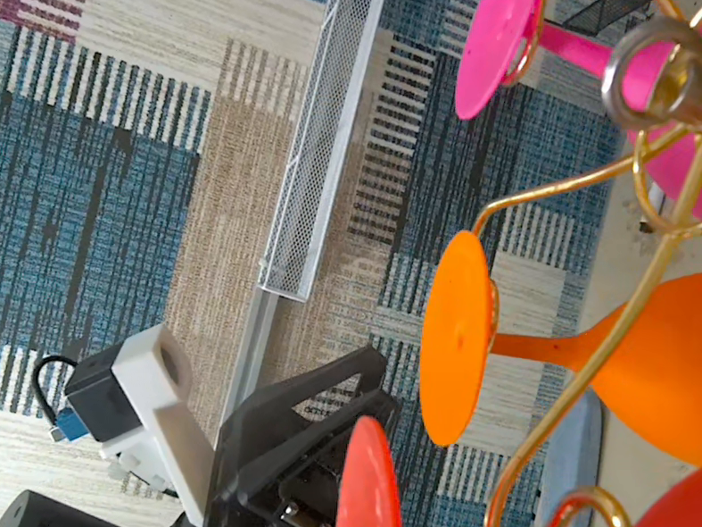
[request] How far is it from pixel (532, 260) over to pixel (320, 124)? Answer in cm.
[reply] 33.0 cm
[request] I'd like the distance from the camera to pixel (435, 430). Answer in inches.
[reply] 9.0 in
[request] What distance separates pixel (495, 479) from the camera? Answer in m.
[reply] 0.806 m
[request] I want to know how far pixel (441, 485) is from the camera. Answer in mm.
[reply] 795 mm
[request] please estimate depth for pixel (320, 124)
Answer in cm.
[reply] 73.6 cm
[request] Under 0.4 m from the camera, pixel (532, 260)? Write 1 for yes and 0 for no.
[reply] 0
